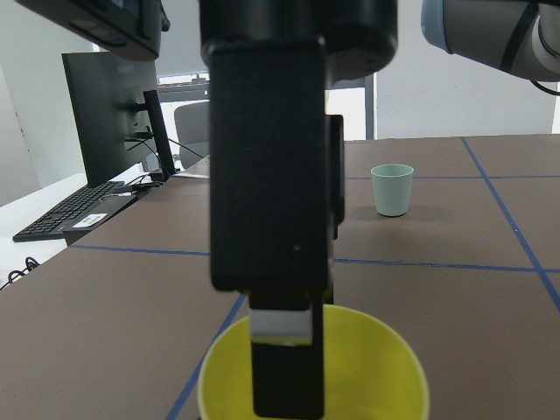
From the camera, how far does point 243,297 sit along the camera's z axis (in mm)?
567

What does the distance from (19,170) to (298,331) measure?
2.480 m

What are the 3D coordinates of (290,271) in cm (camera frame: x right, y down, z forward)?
(0.3, 1.7, 11.2)

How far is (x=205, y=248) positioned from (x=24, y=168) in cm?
190.9

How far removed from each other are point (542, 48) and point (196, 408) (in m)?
0.472

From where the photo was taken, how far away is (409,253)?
637 millimetres

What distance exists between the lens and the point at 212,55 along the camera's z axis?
0.378ft

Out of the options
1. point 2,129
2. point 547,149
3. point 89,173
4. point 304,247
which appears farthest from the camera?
point 2,129

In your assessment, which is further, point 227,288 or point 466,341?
point 466,341

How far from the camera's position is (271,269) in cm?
11.2

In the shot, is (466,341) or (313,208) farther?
(466,341)

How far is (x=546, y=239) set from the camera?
0.637 m

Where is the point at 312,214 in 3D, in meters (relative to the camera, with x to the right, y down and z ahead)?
(0.009, 0.001, 0.112)

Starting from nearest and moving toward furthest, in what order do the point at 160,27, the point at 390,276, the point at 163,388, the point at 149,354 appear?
the point at 160,27, the point at 163,388, the point at 149,354, the point at 390,276

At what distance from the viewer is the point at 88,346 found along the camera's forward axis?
0.500 metres

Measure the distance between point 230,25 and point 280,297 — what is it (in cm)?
9.3

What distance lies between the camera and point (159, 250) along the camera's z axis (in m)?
0.724

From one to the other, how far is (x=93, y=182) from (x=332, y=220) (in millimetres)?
984

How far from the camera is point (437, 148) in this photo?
1.156 m

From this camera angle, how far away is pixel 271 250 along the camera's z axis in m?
0.112

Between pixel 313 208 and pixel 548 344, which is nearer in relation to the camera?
pixel 313 208

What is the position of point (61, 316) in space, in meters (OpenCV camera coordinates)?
(-0.304, 0.146, 0.564)

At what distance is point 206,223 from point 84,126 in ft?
1.323
